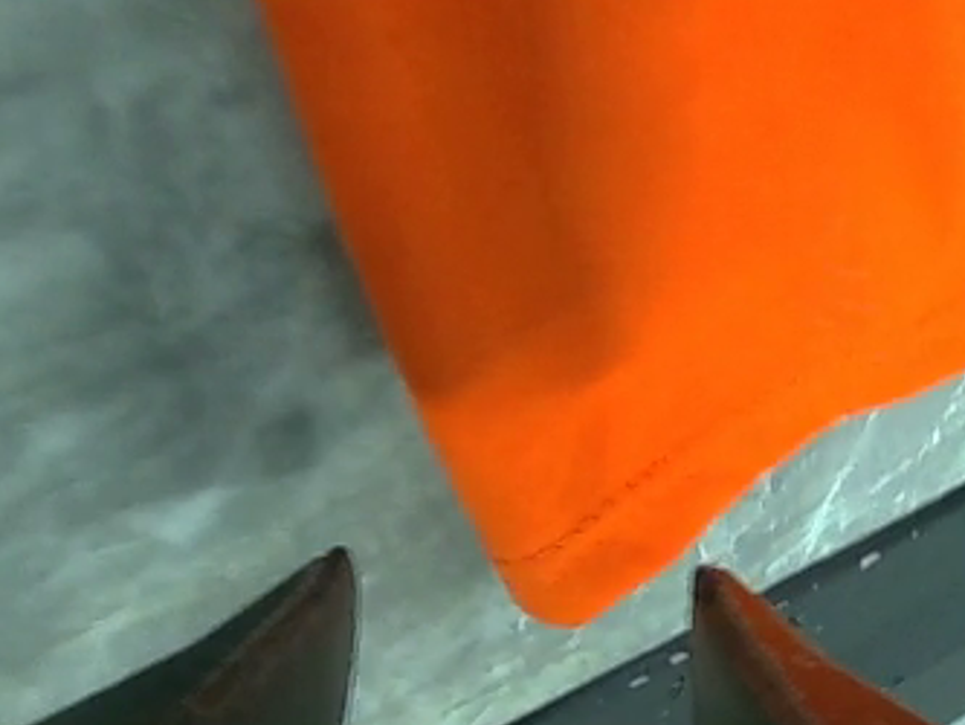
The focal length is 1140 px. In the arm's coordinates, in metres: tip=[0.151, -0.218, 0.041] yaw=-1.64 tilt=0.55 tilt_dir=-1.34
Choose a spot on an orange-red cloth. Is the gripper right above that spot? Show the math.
Orange-red cloth: at (731, 79)
Spot straight below the gripper: (426, 457)
Offset right in the picture ≈ 0.048 m
Offset up in the picture ≈ 0.048 m
Picture right, in the arm's axes = (cos(yaw), sin(yaw)) = (cos(-1.64), sin(-1.64)) = (-0.069, -0.998)
Picture up, in the arm's axes = (-sin(yaw), cos(yaw)) = (0.998, -0.069)
Move = offset right × picture right + offset up × picture up = 0.048 × (-0.069, -0.998) + 0.048 × (0.998, -0.069) = (0.045, -0.051) m
New position = tip + move = (0.151, -0.218) + (0.045, -0.051) = (0.196, -0.269) m
Distance to move = √(0.045² + (-0.051)²) = 0.068 m
Lined up (within 0.02 m)? 0.068 ≥ 0.02, so no
